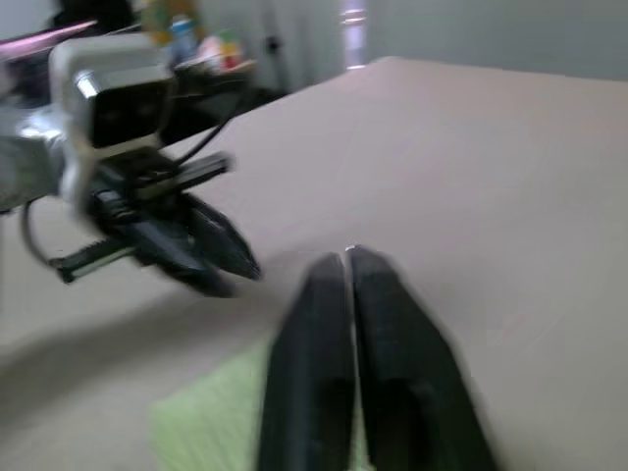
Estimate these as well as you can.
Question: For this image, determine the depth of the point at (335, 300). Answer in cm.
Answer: approximately 7.1 cm

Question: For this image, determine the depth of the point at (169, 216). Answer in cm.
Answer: approximately 21.1 cm

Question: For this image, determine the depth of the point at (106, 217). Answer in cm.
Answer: approximately 21.2 cm

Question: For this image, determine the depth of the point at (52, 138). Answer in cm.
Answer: approximately 23.8 cm

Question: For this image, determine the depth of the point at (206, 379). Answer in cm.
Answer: approximately 25.5 cm

